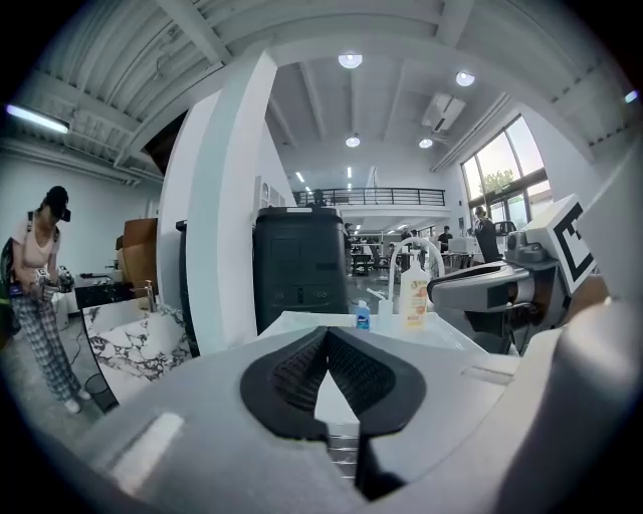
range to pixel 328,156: 5.35m
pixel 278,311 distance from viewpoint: 0.80m
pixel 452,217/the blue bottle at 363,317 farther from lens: Pixel 452,217
